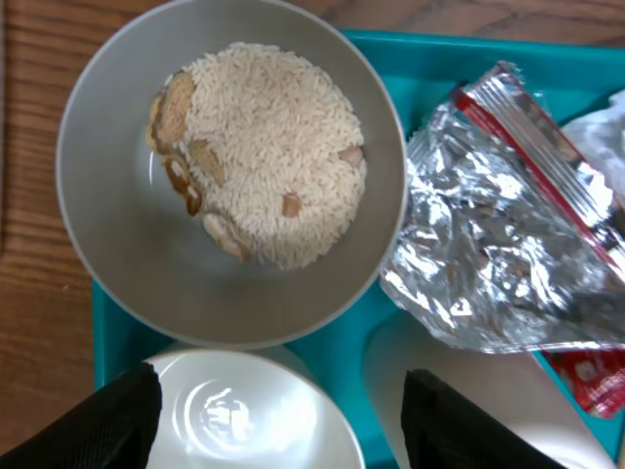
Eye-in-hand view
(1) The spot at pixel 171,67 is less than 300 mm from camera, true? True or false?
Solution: true
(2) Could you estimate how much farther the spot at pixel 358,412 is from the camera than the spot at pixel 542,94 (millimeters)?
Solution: 34 mm
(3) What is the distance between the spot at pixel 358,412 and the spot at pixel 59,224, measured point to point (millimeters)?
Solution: 173 mm
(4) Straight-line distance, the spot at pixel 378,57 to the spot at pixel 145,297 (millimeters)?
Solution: 130 mm
